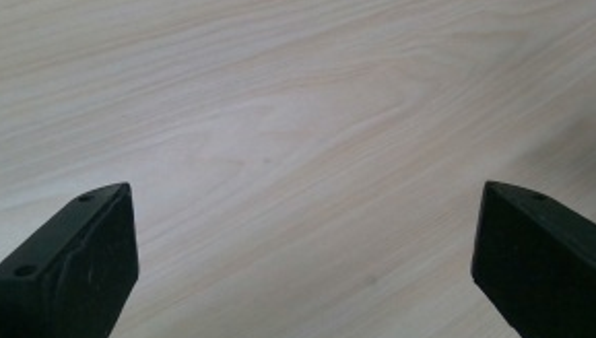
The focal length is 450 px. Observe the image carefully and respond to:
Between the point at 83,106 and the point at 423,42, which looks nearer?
the point at 83,106

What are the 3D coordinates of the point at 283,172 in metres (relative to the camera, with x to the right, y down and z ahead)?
(-0.008, 0.002, 0.237)

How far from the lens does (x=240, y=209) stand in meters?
0.223

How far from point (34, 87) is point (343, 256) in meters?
0.175

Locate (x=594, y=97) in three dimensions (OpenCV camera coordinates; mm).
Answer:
(216, -52, 345)

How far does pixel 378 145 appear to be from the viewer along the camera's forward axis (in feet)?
0.868

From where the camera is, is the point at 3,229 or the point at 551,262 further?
the point at 3,229

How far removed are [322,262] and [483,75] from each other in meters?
0.175

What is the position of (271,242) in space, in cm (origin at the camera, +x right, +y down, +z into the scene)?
(-1.4, 3.7, 22.5)

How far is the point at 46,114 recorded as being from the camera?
200mm

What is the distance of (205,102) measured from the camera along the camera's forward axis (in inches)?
9.11

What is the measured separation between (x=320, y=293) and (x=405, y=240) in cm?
6.0

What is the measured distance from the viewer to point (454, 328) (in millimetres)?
251

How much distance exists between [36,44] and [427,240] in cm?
23.0

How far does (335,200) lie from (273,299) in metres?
0.063

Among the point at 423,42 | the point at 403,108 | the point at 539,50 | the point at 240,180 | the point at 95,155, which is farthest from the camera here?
the point at 539,50

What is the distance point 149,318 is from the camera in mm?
194

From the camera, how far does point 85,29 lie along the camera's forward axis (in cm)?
21.7

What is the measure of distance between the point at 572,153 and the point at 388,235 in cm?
16.1

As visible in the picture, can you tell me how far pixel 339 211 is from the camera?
0.800 feet

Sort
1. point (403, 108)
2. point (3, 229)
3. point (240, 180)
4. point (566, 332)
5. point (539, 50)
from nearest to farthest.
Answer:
1. point (566, 332)
2. point (3, 229)
3. point (240, 180)
4. point (403, 108)
5. point (539, 50)

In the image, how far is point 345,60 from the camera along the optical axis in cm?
27.1

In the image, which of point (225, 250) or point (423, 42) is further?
point (423, 42)
